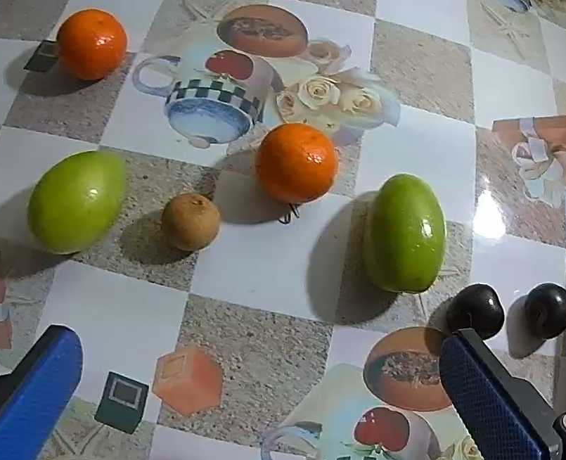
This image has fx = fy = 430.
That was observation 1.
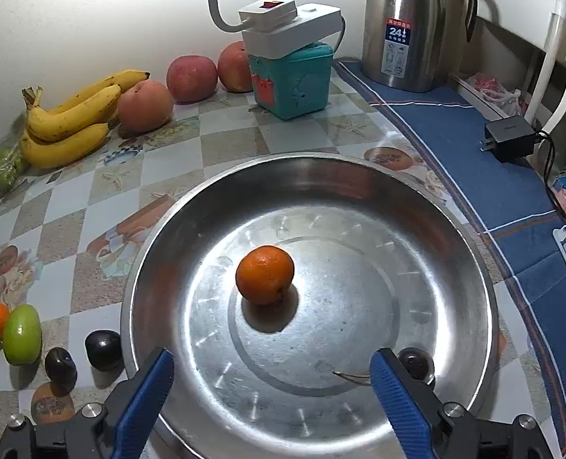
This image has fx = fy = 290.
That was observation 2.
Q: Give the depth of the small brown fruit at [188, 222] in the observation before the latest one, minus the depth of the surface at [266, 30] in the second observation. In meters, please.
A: -0.049m
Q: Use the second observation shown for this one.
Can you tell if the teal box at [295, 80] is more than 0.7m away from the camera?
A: nope
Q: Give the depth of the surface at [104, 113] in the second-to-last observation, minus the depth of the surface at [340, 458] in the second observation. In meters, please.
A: 0.095m
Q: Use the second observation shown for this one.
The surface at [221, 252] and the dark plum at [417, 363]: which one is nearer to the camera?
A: the dark plum at [417, 363]
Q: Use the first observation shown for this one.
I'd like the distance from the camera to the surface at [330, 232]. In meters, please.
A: 0.202m
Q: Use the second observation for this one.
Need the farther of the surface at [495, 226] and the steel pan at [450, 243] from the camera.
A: the surface at [495, 226]
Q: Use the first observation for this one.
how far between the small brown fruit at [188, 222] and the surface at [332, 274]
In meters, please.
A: 0.069m
